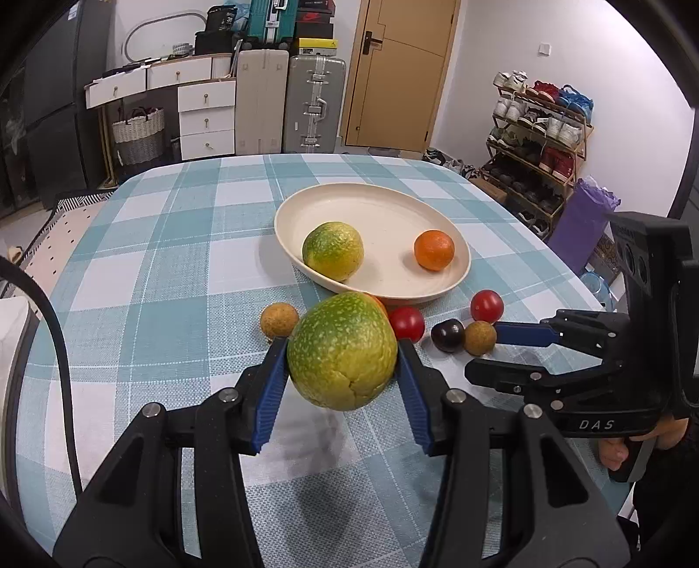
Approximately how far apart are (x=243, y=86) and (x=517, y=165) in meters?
2.134

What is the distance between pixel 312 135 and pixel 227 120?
0.604 metres

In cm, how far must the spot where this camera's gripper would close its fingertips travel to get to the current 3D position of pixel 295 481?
10.3

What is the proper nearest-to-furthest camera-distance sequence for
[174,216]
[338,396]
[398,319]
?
[338,396], [398,319], [174,216]

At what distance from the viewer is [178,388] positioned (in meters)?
0.164

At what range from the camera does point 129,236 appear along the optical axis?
0.282 m

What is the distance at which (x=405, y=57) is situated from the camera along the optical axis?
1849 millimetres

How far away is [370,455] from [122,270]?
0.317m

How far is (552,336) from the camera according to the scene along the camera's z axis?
0.167 meters

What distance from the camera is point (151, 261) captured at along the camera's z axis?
0.844 ft

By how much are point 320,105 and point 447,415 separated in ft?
6.235

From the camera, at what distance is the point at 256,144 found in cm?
165.5

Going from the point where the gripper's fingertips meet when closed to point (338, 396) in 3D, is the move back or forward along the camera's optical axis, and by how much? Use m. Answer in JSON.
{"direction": "back", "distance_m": 0.041}

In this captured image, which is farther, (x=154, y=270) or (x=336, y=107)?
(x=336, y=107)

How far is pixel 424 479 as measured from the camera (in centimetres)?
13.9

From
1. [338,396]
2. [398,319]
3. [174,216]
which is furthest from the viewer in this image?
[174,216]

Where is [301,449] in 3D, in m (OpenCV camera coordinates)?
(-0.028, 0.117, 0.151)

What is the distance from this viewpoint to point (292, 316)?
20.7 centimetres

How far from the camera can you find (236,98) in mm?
1380

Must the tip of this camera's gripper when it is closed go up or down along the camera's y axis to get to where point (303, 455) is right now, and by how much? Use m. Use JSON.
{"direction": "down", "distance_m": 0.086}

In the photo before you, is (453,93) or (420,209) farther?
(453,93)

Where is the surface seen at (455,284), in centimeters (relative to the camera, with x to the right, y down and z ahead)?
(11.0, 1.0, 24.5)

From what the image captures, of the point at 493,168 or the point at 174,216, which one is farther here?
the point at 493,168

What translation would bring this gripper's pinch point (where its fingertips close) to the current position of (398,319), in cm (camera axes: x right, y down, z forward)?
(4.6, 0.2, 8.5)

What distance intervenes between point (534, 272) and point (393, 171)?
0.370m

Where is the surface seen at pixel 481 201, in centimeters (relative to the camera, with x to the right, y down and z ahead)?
(31.3, -16.4, 53.3)
